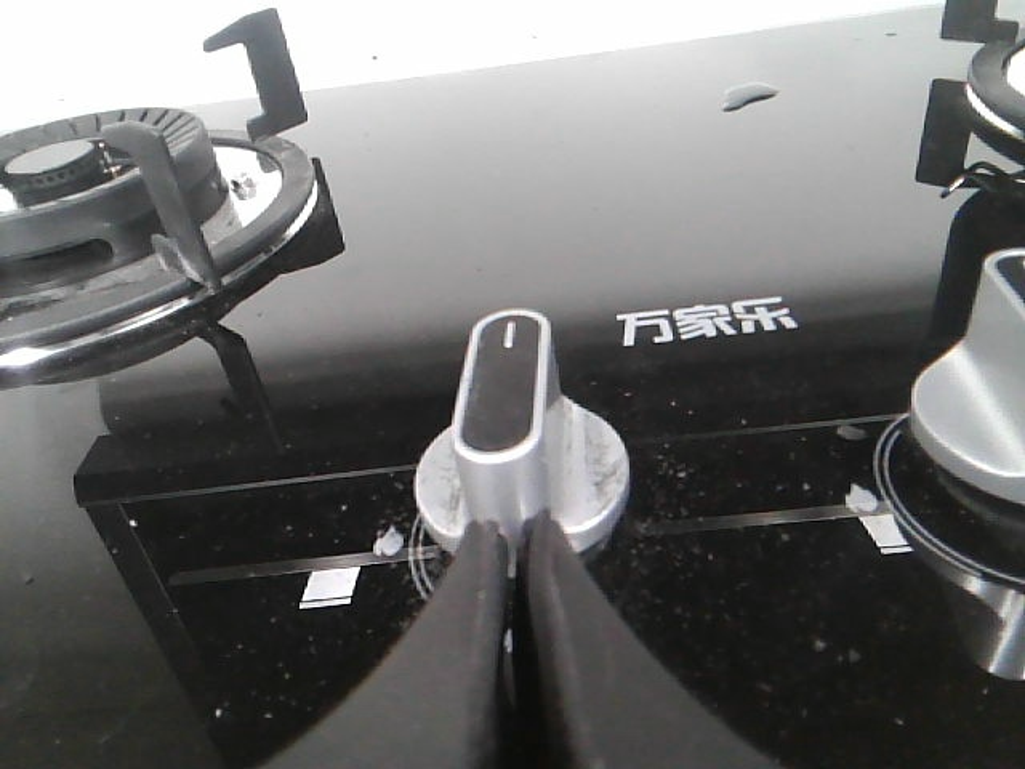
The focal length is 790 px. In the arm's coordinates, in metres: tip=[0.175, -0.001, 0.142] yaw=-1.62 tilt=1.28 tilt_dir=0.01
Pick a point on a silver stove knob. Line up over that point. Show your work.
Silver stove knob: at (516, 434)
Spot straight below the gripper: (510, 577)
Gap right in the picture: about 0.004 m
Gap up in the picture: about 0.010 m
Picture right, in the arm's axes = (cos(yaw), sin(yaw)) = (cos(-1.62), sin(-1.62)) = (-0.049, -0.999)
Picture up, in the arm's axes = (-sin(yaw), cos(yaw)) = (0.999, -0.049)
Move = gap right * picture right + gap up * picture up = 0.004 * (-0.049, -0.999) + 0.010 * (0.999, -0.049) = (0.010, -0.004) m
Target = tip + move = (0.175, -0.001) + (0.010, -0.004) = (0.185, -0.005) m
Distance to move = sqrt(0.010^2 + (-0.004)^2) = 0.011 m
Already lined up (within 0.02 m)? 0.011 < 0.02, so yes
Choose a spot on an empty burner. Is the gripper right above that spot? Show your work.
Empty burner: at (112, 210)
Spot straight below the gripper: (510, 577)
Gap right in the picture: about -0.146 m
Gap up in the picture: about 0.183 m
Picture right, in the arm's axes = (cos(yaw), sin(yaw)) = (cos(-1.62), sin(-1.62)) = (-0.049, -0.999)
Picture up, in the arm's axes = (-sin(yaw), cos(yaw)) = (0.999, -0.049)
Move = gap right * picture right + gap up * picture up = -0.146 * (-0.049, -0.999) + 0.183 * (0.999, -0.049) = (0.190, 0.137) m
Target = tip + move = (0.175, -0.001) + (0.190, 0.137) = (0.365, 0.136) m
Distance to move = sqrt(0.190^2 + 0.137^2) = 0.234 m
Lined up (within 0.02 m)? 0.234 >= 0.02, so no
